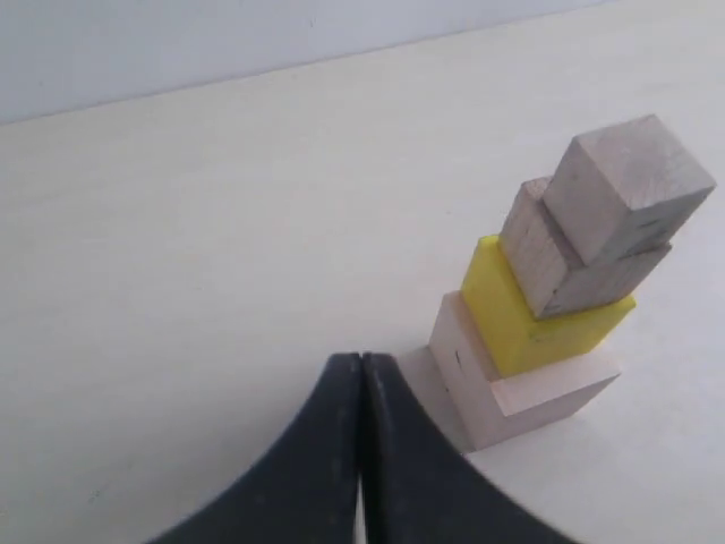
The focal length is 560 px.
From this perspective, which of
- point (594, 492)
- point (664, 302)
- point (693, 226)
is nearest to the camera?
point (594, 492)

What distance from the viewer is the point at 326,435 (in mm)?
83

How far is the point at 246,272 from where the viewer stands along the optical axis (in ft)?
1.471

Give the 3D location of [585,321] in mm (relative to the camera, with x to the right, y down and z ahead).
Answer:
(114, 38, 285)

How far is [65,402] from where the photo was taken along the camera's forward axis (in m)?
0.387

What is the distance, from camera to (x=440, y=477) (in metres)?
0.073

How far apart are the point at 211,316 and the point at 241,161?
0.158 m

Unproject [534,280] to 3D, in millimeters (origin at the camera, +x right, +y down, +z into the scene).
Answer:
(83, 16, 268)

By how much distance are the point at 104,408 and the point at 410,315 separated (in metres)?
0.226

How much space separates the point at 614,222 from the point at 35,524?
1.213 feet

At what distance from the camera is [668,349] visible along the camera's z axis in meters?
0.424

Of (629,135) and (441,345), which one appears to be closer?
(629,135)

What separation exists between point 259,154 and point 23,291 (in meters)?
0.222

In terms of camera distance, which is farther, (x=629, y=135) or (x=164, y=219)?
(x=164, y=219)

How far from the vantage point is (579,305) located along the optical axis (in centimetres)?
27.5

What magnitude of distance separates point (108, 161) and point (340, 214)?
21.7 centimetres

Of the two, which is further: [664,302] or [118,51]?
[118,51]

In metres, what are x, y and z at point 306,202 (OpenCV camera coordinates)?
(-0.047, -0.039, 0.489)

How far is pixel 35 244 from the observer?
0.457m

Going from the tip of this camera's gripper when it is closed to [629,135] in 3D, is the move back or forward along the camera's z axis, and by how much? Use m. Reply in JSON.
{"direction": "forward", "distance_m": 0.105}

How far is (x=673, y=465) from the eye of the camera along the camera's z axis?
37.7cm

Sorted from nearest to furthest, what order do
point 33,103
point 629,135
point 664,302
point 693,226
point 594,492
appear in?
point 629,135 < point 594,492 < point 664,302 < point 693,226 < point 33,103

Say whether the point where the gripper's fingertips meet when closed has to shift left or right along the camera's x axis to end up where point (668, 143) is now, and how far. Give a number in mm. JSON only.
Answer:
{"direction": "right", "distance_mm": 120}

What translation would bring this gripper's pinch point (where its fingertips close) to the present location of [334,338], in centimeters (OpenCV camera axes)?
(-2.1, 3.7, 29.9)

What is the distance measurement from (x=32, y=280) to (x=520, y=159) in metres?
0.428

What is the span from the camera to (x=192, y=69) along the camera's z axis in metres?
0.551

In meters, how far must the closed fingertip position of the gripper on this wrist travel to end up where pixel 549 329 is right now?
0.183
